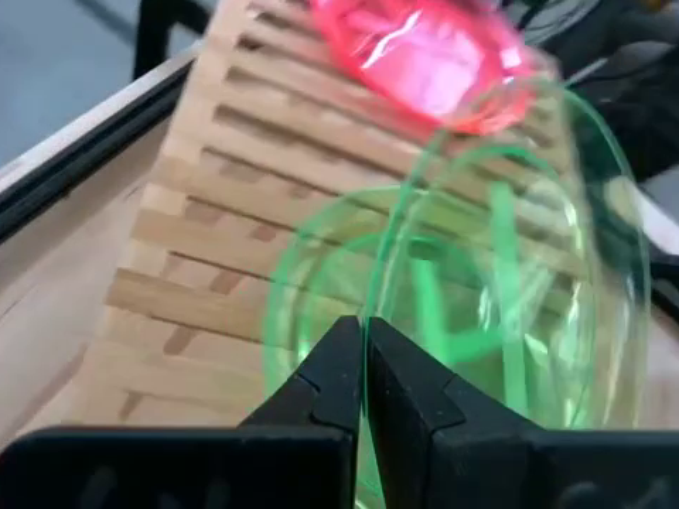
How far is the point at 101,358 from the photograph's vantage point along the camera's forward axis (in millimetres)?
154

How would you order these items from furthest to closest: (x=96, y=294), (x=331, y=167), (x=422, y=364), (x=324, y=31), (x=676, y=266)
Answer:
(x=676, y=266) → (x=96, y=294) → (x=324, y=31) → (x=331, y=167) → (x=422, y=364)

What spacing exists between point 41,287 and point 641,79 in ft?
1.915

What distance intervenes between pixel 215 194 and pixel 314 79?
3.94 inches

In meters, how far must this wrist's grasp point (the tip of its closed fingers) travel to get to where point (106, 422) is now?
0.097

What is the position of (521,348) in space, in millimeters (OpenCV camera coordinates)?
(80, 41, 203)

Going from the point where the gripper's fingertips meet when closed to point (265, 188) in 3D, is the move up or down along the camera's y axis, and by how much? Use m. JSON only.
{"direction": "up", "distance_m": 0.050}

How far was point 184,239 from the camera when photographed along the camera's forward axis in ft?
0.608

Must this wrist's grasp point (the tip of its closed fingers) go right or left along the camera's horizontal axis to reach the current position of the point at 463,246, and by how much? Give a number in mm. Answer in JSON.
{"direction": "right", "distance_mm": 47}

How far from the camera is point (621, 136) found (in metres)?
0.474

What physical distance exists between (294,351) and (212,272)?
0.046 m

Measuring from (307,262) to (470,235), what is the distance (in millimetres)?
73

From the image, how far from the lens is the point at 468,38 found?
1.068ft

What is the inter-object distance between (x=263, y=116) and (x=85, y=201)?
0.202 meters

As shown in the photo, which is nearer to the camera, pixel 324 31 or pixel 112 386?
pixel 112 386

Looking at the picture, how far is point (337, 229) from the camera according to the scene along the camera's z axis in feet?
0.706

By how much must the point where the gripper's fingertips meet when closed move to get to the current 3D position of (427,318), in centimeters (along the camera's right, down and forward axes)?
(2.9, 0.6, 7.4)

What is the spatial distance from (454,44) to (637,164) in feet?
0.946

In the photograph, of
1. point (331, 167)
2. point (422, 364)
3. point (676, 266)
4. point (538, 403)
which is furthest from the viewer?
point (676, 266)

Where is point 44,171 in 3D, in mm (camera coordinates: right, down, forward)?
(-226, -63, 340)

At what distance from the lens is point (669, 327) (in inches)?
23.04

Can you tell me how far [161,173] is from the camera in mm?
195

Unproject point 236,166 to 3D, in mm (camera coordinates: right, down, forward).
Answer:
(-48, -41, 211)

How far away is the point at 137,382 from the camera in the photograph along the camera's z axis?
0.155 meters

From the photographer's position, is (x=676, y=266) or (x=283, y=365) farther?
(x=676, y=266)

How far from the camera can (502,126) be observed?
0.971ft

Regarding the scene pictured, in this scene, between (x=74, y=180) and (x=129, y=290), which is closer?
(x=129, y=290)
